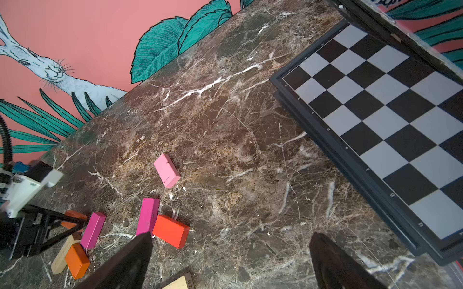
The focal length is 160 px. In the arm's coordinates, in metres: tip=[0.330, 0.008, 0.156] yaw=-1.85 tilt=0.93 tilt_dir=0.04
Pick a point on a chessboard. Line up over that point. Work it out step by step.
Chessboard: at (376, 112)
Where the gripper would land: (272, 230)
Gap right in the image ~ 0.130 m
Gap up in the image ~ 0.115 m
Image right, in the arm's axes = (cos(yaw), sin(yaw)) = (cos(-1.85), sin(-1.85)) = (-0.276, -0.961)
Image up, in the arm's axes = (-sin(yaw), cos(yaw)) = (0.961, -0.276)
Move = gap right * image right + gap up * image up = 0.130 * (-0.276, -0.961) + 0.115 * (0.961, -0.276) = (0.075, -0.157) m
Target = tip + move = (0.330, 0.008) + (0.075, -0.157) = (0.405, -0.149) m
Length of the move = sqrt(0.075**2 + (-0.157)**2) = 0.174 m
Lined up already (within 0.02 m)? 0.174 >= 0.02, so no
